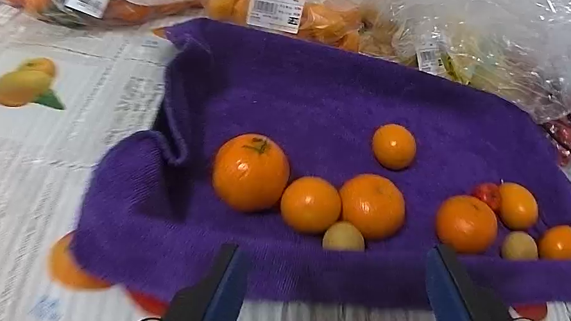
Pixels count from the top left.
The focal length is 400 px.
(1) If someone named the wrong side of the small yellowish fruit at (344, 238) for the big orange at (251, 172) from the camera's view, which side would a correction say: left or right?
Solution: left
(2) Which direction word would guide someone correctly about where the big orange at (251, 172) is relative to the small yellowish fruit at (344, 238), right or left?
Solution: left
